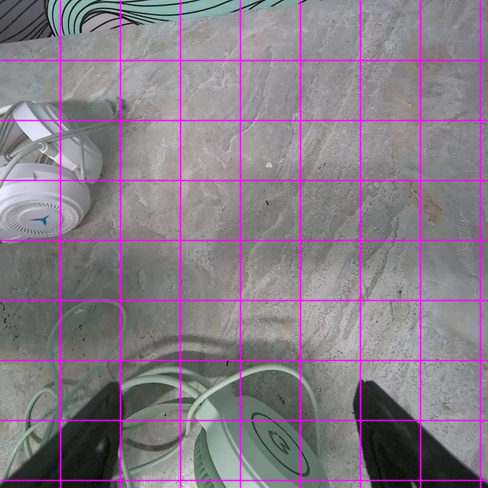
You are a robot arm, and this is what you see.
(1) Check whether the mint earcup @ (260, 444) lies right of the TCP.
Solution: Yes
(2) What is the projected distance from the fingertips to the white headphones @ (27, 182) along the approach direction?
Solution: 7.9 inches
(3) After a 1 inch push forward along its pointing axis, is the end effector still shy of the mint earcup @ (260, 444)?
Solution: Yes
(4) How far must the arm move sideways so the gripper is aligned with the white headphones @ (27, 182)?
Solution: Left 7.9 inches
